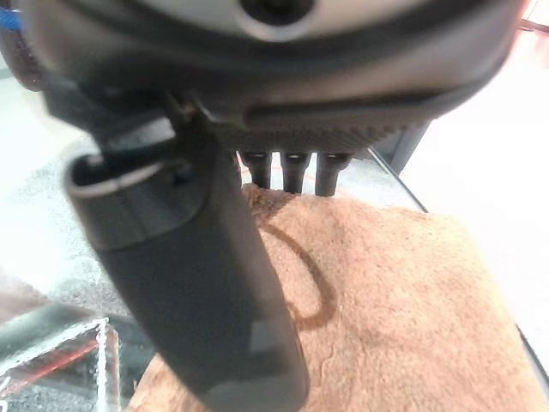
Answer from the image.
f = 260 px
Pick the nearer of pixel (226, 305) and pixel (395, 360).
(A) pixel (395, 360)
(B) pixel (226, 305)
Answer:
B
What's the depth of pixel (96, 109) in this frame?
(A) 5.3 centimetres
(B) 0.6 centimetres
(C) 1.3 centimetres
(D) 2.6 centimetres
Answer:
A
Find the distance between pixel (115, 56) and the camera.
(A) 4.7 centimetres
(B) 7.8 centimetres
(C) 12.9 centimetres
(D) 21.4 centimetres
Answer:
A
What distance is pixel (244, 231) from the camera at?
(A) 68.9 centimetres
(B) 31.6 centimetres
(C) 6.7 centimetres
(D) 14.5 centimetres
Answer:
C
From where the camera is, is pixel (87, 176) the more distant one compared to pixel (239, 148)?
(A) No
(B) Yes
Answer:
A
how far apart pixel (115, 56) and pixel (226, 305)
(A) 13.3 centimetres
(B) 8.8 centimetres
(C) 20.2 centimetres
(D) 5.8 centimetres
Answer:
D
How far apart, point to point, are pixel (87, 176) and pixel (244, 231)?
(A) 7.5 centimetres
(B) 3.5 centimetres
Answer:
B
